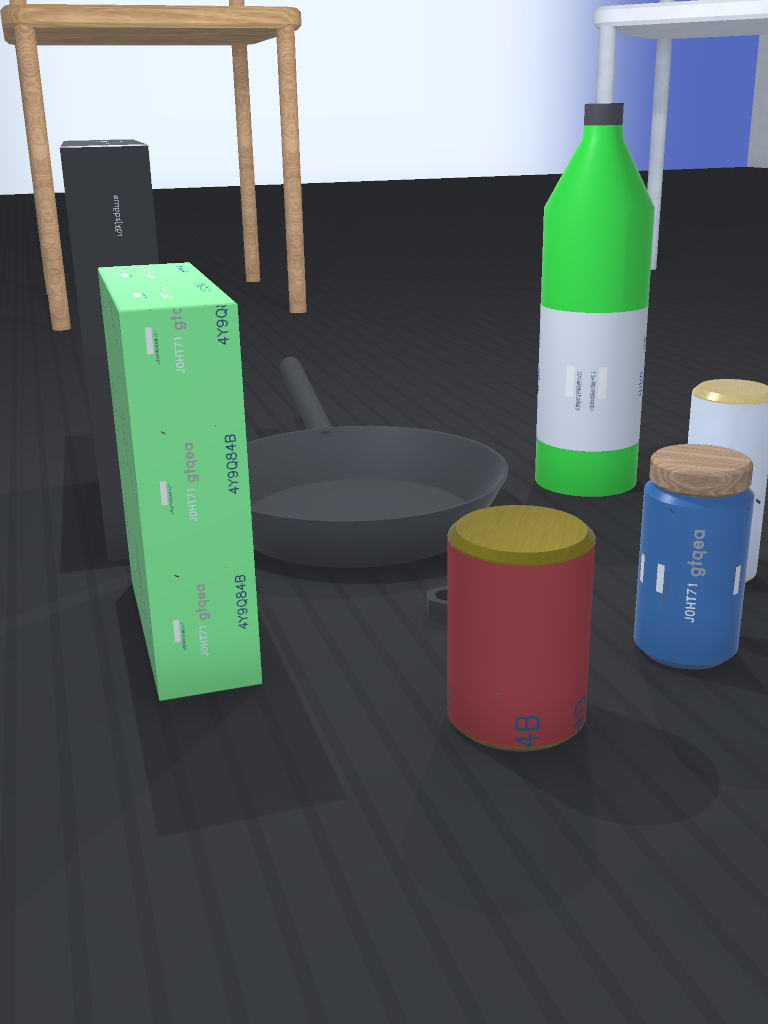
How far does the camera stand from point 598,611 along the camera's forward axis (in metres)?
0.70

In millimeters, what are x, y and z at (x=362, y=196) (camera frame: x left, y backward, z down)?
(85, -4236, -1249)

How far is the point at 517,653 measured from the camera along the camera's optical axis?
1.715 feet

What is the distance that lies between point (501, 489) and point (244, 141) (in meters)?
1.33

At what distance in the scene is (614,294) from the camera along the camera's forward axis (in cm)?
84.6

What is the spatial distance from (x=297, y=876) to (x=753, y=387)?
440mm

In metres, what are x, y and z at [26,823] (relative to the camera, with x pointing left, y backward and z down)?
(0.166, -0.498, 0.145)

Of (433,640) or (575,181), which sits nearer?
(433,640)

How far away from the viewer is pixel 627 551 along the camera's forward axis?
79.1 cm

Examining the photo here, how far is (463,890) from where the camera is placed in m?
0.45

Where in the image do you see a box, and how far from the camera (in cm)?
(184, 474), 56.0 cm

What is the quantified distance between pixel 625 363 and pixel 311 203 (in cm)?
327.6

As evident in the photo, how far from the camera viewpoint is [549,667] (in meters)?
0.53

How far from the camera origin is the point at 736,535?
0.59 m

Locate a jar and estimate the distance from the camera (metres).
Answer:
[693, 555], 0.593 metres

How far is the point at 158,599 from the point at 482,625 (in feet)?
0.59

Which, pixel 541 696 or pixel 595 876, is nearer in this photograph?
pixel 595 876

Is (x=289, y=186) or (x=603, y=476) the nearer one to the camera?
(x=603, y=476)

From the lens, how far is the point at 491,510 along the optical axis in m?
0.56
